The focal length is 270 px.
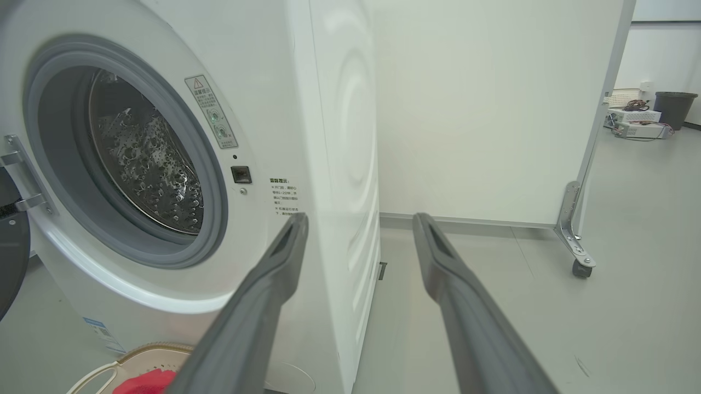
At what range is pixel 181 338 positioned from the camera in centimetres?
51.4

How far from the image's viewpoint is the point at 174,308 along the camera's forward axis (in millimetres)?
471

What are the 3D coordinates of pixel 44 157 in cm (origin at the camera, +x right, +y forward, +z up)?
(-47.4, 39.9, 9.2)

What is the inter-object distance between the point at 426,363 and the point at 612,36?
3.134ft

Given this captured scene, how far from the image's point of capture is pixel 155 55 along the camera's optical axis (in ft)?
0.927

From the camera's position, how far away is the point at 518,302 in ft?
2.402

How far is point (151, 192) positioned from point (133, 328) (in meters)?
0.317

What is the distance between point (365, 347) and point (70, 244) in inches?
25.09

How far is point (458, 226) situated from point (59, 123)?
1148mm

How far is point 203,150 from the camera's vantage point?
0.321m

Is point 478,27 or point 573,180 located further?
point 573,180

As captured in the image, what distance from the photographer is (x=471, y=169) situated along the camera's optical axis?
888 millimetres

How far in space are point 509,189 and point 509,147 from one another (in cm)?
14.1

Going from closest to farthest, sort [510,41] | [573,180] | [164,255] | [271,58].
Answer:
[271,58]
[164,255]
[510,41]
[573,180]

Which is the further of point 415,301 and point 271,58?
point 415,301

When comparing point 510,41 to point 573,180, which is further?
point 573,180

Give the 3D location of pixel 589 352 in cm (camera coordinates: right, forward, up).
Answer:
(55.9, 58.6, -31.3)

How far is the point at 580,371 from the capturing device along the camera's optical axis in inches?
21.71

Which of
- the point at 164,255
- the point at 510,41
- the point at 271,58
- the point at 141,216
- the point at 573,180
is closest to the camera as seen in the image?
the point at 271,58

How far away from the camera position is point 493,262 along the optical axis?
2.900 feet

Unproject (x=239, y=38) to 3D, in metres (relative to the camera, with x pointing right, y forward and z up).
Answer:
(-0.099, 0.242, 0.163)

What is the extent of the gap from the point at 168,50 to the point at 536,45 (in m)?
0.869

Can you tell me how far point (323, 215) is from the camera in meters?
0.326
